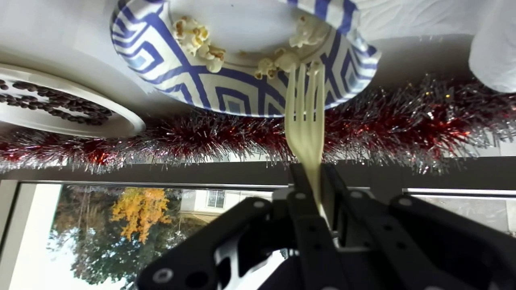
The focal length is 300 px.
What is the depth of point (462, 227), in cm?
10.3
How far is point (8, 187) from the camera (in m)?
0.999
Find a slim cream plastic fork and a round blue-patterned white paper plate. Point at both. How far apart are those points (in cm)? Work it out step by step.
Slim cream plastic fork: at (307, 139), depth: about 16.7 cm
Round blue-patterned white paper plate: at (238, 91), depth: about 23.5 cm
Gap in the image plane: about 6.0 cm
Depth gap = 23.5 - 16.7 = 6.8 cm
Total distance = sqrt(gap in the image plane^2 + depth gap^2) = sqrt(6.0^2 + 6.8^2) = 9.1 cm
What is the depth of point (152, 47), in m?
0.179
